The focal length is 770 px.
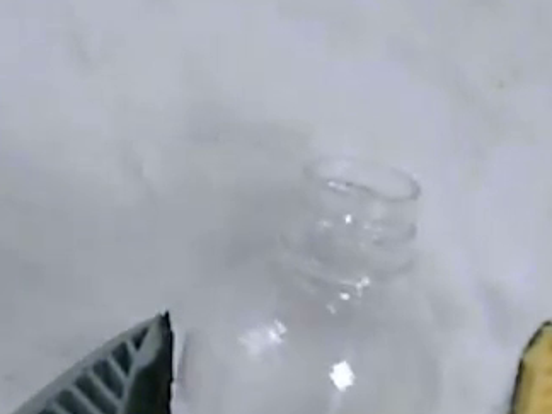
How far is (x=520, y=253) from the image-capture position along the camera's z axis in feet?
0.48

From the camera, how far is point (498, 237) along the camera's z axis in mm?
146

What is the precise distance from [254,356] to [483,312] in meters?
0.04

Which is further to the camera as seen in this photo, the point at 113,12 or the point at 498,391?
the point at 498,391

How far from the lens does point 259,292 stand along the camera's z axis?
5.76 inches

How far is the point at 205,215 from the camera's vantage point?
0.463 ft

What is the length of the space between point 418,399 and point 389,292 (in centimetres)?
2.4

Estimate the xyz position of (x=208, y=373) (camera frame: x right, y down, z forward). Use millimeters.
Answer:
(-13, 32, 144)

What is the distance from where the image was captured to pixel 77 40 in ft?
0.42

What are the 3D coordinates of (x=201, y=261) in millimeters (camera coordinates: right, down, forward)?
(-14, 10, 144)

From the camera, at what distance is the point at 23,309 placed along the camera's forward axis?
0.14m

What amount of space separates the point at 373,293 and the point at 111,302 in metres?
0.05

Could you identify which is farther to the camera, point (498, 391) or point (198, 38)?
point (498, 391)

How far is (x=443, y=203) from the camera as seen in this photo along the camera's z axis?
143 mm

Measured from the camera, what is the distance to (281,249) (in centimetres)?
14.4

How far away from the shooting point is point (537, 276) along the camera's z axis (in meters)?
0.15

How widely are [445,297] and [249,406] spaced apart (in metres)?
0.04

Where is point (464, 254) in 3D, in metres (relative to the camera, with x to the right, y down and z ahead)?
(0.035, 0.009, 0.146)
